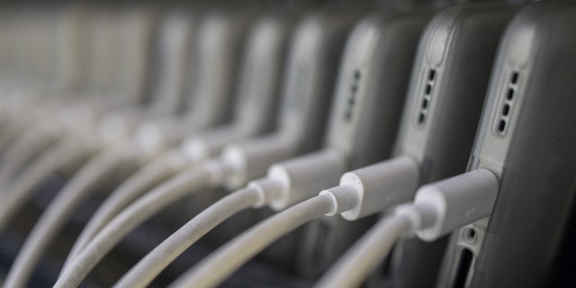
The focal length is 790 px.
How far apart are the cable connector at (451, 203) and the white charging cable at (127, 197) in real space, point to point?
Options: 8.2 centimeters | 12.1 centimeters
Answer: 8.2 centimeters
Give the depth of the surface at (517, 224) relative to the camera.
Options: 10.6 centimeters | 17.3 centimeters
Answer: 17.3 centimeters
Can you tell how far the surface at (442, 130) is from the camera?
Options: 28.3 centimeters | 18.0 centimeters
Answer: 18.0 centimeters
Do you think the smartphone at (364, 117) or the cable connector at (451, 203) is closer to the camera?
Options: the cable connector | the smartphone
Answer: the cable connector
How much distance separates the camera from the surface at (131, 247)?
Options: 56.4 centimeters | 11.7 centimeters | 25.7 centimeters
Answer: 25.7 centimeters
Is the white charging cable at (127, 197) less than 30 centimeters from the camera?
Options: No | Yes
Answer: Yes
